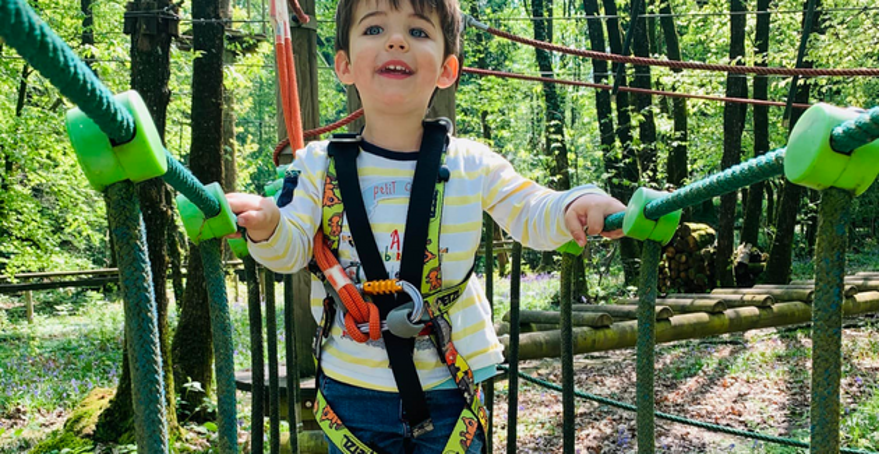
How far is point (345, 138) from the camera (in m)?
1.664
